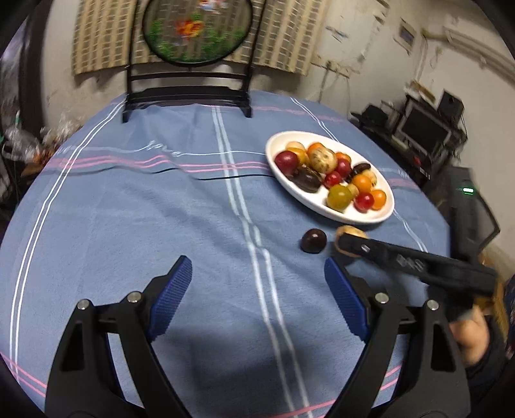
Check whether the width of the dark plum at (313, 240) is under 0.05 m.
Yes
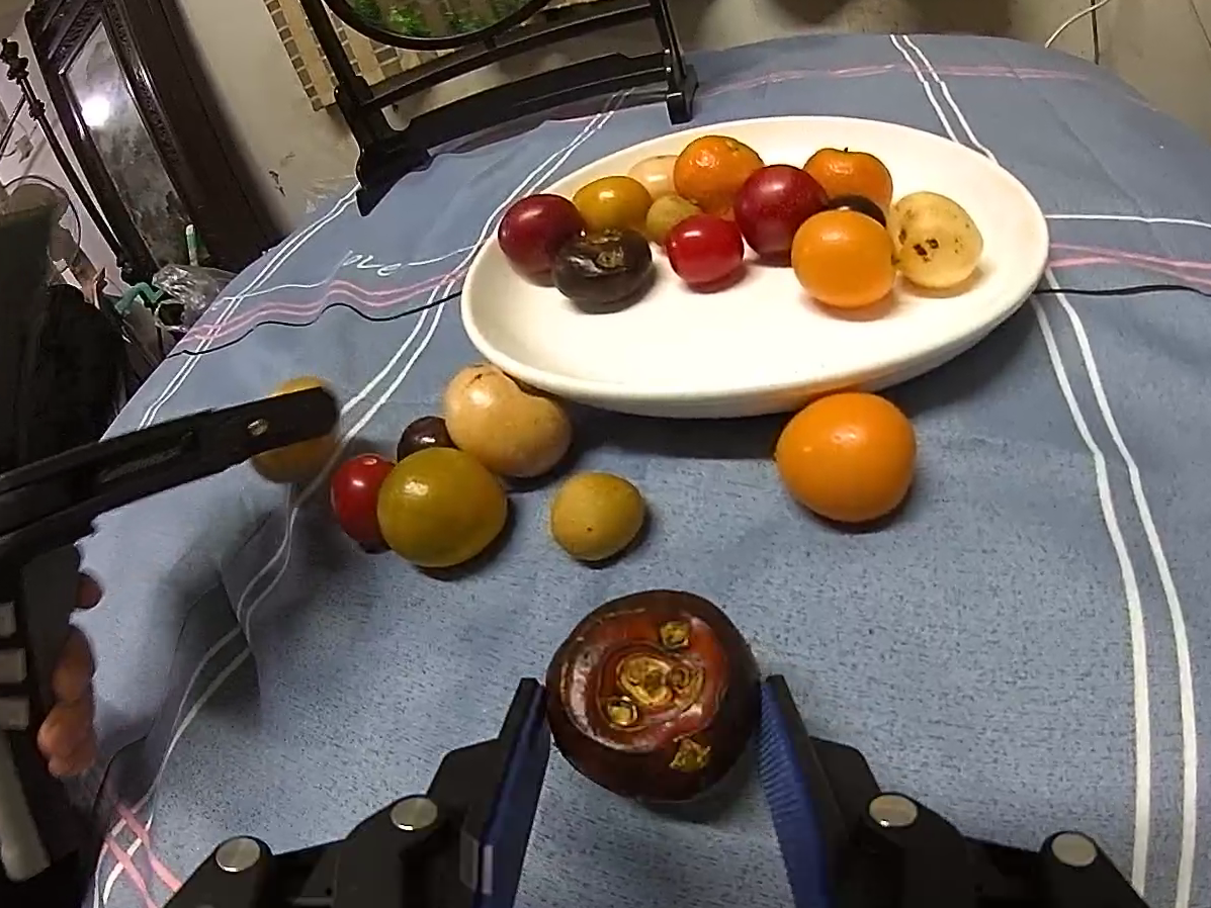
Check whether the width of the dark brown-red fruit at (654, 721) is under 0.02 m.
No
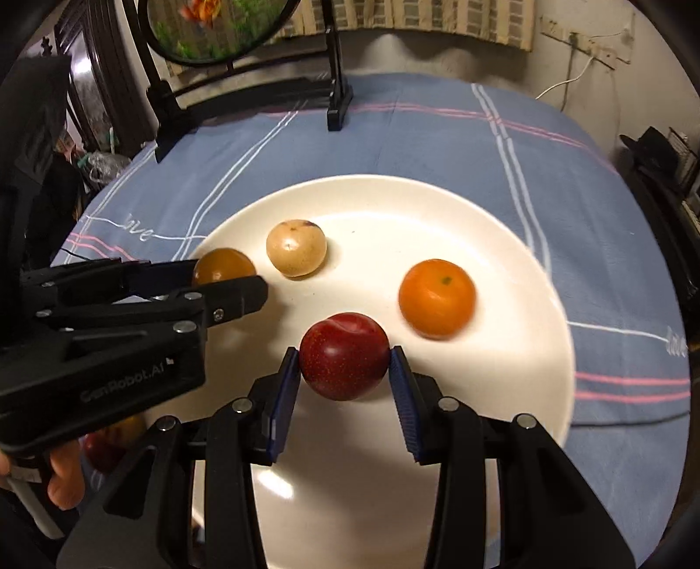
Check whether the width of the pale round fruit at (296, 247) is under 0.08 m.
Yes
